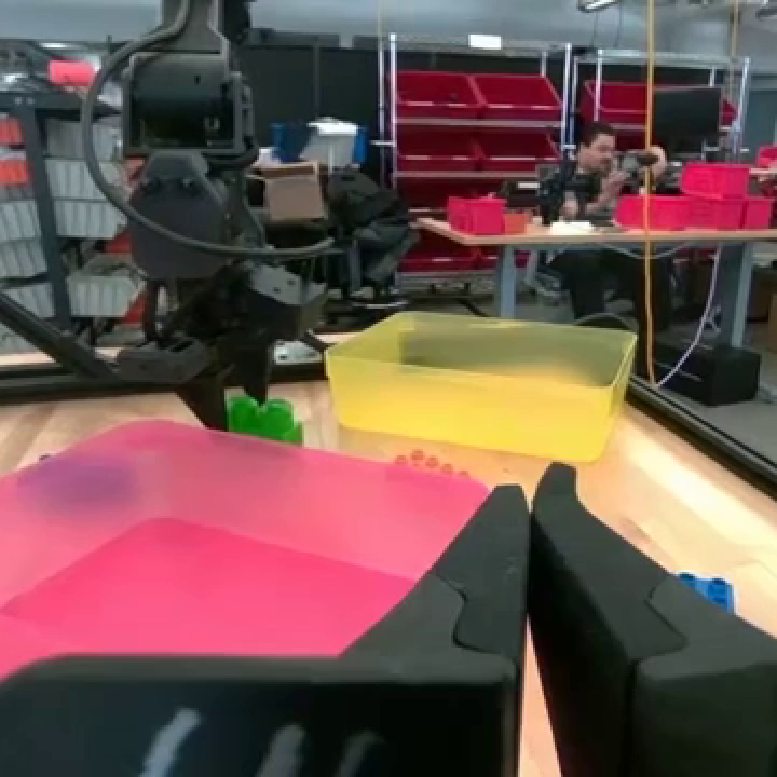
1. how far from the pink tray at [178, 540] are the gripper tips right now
388 mm from the fingertips.
